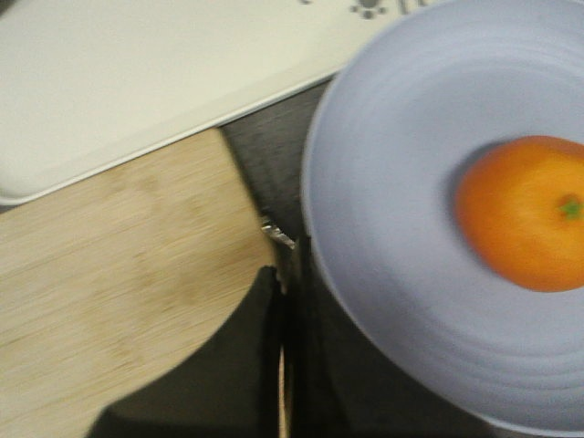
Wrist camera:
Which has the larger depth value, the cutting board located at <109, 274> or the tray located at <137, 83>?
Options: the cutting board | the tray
the tray
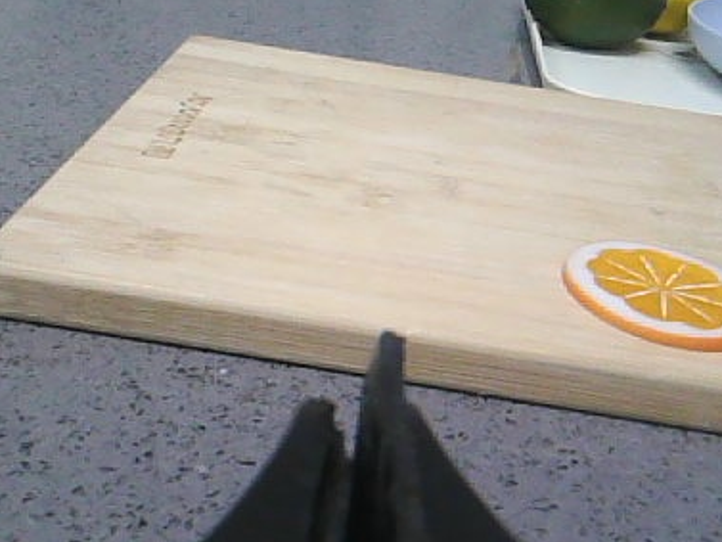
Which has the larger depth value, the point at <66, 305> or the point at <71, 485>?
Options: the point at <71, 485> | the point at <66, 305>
the point at <66, 305>
